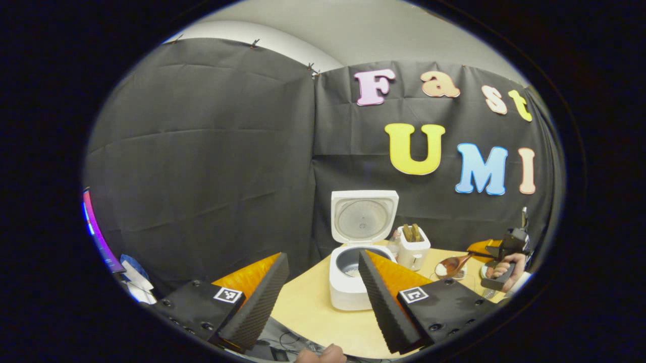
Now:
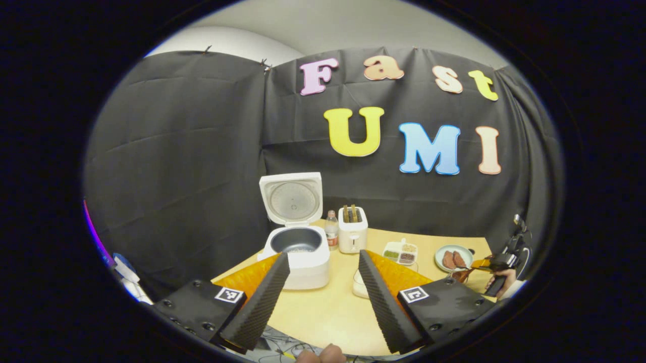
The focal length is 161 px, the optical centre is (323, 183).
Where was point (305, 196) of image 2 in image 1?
[377, 215]
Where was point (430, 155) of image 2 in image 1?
[483, 175]
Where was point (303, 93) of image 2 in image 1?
[359, 103]
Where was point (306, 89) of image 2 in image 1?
[363, 99]
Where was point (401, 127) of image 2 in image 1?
[460, 147]
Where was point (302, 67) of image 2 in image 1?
[356, 76]
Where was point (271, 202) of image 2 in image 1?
[339, 220]
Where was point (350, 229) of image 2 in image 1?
[413, 248]
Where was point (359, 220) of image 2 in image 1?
[421, 239]
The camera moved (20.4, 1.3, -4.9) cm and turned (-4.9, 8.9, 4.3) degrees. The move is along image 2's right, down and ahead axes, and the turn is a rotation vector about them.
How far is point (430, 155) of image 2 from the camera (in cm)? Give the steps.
Match in image 1: (483, 175)
Lens distortion: too large to triangulate
Depth by eye ≈ 75.7 cm
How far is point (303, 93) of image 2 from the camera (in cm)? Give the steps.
Match in image 1: (359, 103)
Lens distortion: too large to triangulate
Depth by eye ≈ 101.9 cm
